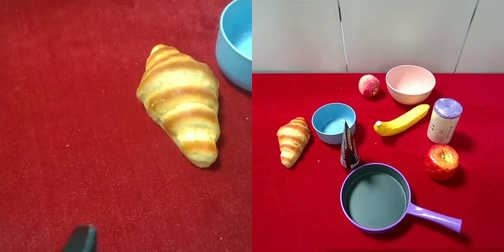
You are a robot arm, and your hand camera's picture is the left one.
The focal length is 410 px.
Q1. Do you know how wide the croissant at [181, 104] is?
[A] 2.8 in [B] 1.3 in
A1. A

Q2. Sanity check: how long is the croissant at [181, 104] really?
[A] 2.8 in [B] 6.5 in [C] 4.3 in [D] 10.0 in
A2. C

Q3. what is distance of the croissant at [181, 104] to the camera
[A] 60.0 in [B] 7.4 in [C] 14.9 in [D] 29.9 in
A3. C

